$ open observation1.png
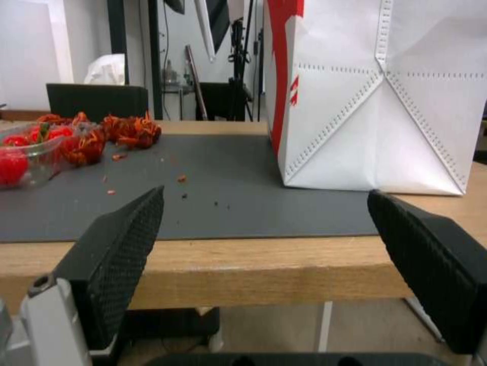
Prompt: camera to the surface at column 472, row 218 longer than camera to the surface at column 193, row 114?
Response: No

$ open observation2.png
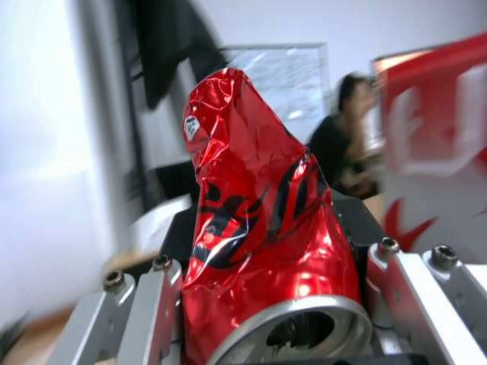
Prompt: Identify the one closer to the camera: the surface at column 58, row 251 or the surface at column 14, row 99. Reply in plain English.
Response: From the camera's viewpoint, the closer of the surface at column 58, row 251 and the surface at column 14, row 99 is the surface at column 58, row 251.

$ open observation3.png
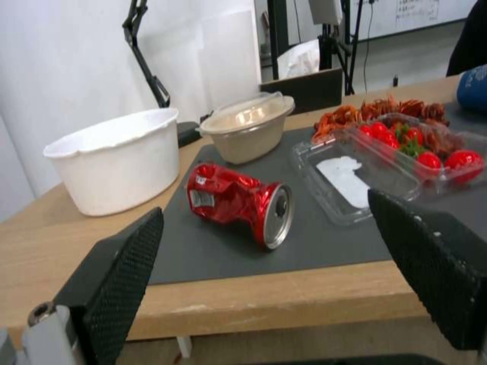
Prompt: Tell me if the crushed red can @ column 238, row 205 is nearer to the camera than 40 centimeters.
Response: Yes

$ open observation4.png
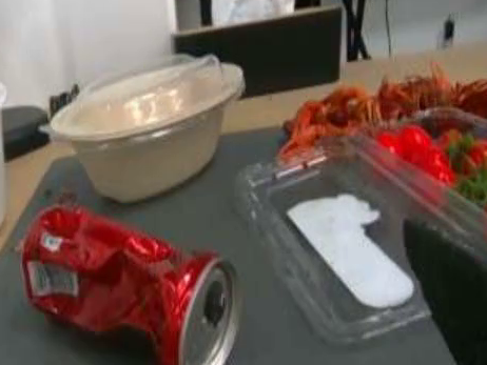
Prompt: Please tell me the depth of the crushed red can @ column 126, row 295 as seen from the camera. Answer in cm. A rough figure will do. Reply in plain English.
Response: The estimated depth of the crushed red can @ column 126, row 295 from the camera is 26 centimeters.

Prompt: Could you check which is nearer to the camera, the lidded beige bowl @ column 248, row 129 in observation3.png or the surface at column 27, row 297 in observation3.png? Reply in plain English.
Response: Checking the lidded beige bowl @ column 248, row 129 in observation3.png against the surface at column 27, row 297 in observation3.png, the one with less depth is the surface at column 27, row 297 in observation3.png.

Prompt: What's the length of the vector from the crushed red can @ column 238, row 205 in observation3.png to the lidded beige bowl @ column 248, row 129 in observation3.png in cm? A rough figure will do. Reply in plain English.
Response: distance from the crushed red can @ column 238, row 205 in observation3.png to the lidded beige bowl @ column 248, row 129 in observation3.png is roughly 17 centimeters

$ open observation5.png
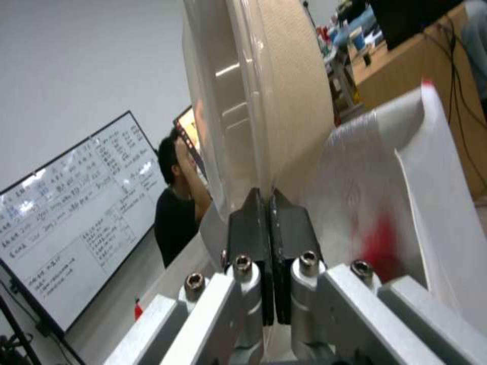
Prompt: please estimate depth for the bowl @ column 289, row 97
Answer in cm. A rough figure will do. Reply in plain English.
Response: The photo places the bowl @ column 289, row 97 at a depth of 14 centimeters.

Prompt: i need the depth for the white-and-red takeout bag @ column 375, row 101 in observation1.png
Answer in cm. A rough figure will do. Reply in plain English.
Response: As far as I can tell, the white-and-red takeout bag @ column 375, row 101 in observation1.png is 25 centimeters from the camera.

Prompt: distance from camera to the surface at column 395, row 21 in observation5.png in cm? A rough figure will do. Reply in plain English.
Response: Looking through the camera, the surface at column 395, row 21 in observation5.png is about 118 centimeters away.

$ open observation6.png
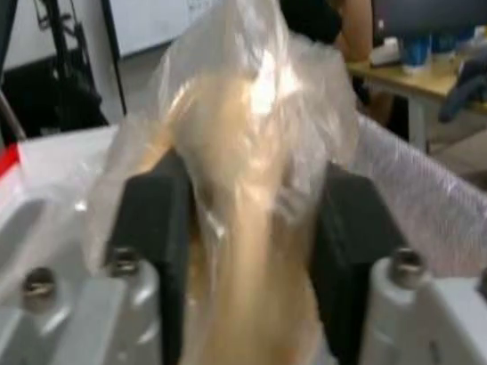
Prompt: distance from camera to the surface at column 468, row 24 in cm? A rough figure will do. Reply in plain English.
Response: The distance between the camera and the surface at column 468, row 24 comes out to 111 centimeters.

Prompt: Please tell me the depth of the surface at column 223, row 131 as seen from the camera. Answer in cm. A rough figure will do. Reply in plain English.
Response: The surface at column 223, row 131 is at a depth of 11 centimeters.

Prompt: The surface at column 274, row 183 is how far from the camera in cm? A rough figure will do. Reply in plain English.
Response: Measured from the camera, the surface at column 274, row 183 is 11 centimeters away.

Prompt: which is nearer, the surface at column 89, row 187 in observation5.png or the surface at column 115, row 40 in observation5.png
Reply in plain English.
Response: Between the surface at column 115, row 40 in observation5.png and the surface at column 89, row 187 in observation5.png, the nearer to the camera turns out to be the surface at column 89, row 187 in observation5.png.

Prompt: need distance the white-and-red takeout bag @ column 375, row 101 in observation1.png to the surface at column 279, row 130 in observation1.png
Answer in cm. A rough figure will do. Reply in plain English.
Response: The distance from the white-and-red takeout bag @ column 375, row 101 in observation1.png to the surface at column 279, row 130 in observation1.png is 10 centimeters.

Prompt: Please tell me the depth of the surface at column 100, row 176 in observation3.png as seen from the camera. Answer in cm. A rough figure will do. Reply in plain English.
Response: The surface at column 100, row 176 in observation3.png sits 36 centimeters from the camera.

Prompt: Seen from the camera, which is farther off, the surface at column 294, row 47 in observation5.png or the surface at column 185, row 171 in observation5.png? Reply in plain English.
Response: Of the surface at column 294, row 47 in observation5.png and the surface at column 185, row 171 in observation5.png, the more remote from the camera is the surface at column 185, row 171 in observation5.png.

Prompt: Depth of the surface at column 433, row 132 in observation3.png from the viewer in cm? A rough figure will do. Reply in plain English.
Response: The estimated depth of the surface at column 433, row 132 in observation3.png from the camera is 36 centimeters.

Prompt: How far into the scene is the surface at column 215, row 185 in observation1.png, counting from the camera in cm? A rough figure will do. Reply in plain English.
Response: The surface at column 215, row 185 in observation1.png has a depth from the camera of 27 centimeters.

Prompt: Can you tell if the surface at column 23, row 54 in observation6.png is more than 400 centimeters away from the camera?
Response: No

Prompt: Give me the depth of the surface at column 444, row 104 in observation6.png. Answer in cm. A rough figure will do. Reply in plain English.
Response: The surface at column 444, row 104 in observation6.png lies at roughly 104 centimeters from the camera.

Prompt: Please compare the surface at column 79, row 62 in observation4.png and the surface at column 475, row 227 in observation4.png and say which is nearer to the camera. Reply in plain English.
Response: Of the surface at column 79, row 62 in observation4.png and the surface at column 475, row 227 in observation4.png, the lower depth value goes to the surface at column 475, row 227 in observation4.png.

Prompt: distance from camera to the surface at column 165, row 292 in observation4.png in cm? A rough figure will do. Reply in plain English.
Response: Seen from the camera, the surface at column 165, row 292 in observation4.png lies at a depth of 24 centimeters.

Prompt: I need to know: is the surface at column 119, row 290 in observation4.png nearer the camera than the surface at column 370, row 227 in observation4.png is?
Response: Yes

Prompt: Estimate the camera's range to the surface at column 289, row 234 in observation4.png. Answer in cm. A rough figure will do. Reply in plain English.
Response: The z-distance from the camera to the surface at column 289, row 234 in observation4.png is 38 centimeters.

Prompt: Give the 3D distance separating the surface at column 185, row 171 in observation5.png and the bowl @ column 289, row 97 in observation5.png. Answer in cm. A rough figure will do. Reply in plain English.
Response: The 3D distance between the surface at column 185, row 171 in observation5.png and the bowl @ column 289, row 97 in observation5.png comes to 149 centimeters.

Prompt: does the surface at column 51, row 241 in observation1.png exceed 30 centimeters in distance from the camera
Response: No

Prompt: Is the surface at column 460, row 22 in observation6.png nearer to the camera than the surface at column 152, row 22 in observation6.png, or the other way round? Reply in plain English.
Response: Comparing the surface at column 152, row 22 in observation6.png with the surface at column 460, row 22 in observation6.png, the nearer to the camera is the surface at column 460, row 22 in observation6.png.

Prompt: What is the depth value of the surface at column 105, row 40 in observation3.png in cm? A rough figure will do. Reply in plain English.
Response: Along the camera's viewing axis, the surface at column 105, row 40 in observation3.png is 77 centimeters out.

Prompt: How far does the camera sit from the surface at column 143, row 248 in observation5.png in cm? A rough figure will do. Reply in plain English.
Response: The photo places the surface at column 143, row 248 in observation5.png at a depth of 265 centimeters.

